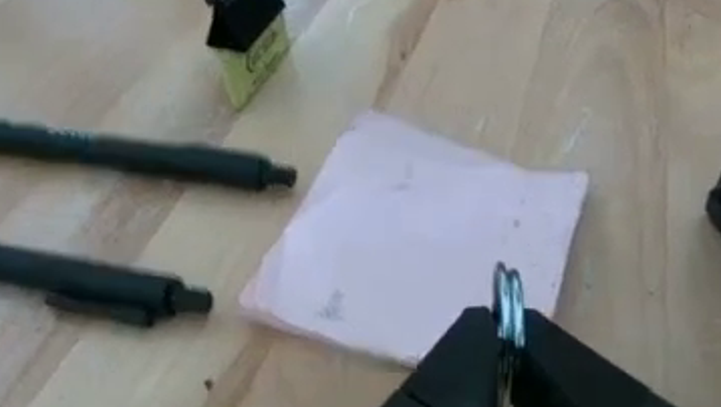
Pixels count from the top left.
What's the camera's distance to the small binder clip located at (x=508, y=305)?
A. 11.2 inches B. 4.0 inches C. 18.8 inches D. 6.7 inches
B. 4.0 inches
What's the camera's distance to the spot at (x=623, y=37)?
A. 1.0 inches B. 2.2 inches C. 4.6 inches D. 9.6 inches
D. 9.6 inches
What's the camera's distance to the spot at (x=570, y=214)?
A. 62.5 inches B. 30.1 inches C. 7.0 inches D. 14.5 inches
C. 7.0 inches
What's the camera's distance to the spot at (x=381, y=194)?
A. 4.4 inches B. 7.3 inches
B. 7.3 inches
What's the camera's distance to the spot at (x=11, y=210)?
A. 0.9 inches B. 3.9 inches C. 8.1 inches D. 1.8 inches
C. 8.1 inches
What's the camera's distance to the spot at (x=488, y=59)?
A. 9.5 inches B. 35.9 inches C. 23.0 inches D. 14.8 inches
A. 9.5 inches
